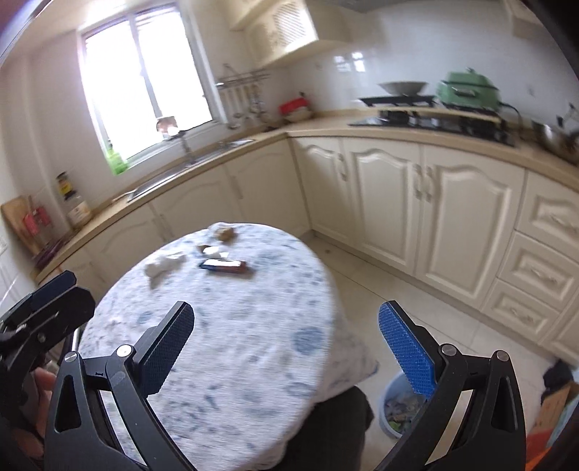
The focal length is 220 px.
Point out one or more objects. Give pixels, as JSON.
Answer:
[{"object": "light blue bin", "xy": [402, 406]}]

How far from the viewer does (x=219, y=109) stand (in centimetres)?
149.9

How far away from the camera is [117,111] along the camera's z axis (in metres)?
1.116

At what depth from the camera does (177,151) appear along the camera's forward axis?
1.393 meters

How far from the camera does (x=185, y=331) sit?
3.74 inches

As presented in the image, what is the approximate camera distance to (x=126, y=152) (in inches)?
50.67

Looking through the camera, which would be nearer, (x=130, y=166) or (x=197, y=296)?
(x=197, y=296)

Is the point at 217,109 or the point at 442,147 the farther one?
the point at 217,109

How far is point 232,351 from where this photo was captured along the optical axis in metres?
0.262

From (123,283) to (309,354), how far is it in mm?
520

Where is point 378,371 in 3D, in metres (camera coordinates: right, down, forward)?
(0.394, 0.558, 0.759)

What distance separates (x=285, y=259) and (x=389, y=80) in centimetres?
135.0

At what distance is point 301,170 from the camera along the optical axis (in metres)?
1.329

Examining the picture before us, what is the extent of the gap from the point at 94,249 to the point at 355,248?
1476 millimetres

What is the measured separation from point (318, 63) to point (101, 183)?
1.835m

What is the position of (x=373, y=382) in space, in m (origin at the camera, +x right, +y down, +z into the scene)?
(0.364, 0.591, 0.725)

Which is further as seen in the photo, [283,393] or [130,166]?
[130,166]

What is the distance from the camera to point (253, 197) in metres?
1.260
